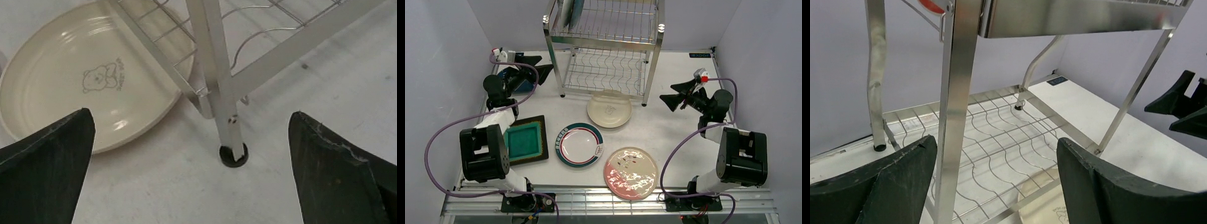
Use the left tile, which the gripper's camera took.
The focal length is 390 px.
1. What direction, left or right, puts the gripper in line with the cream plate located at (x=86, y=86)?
Left.
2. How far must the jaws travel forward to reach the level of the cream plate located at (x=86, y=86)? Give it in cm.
Around 16.0 centimetres.
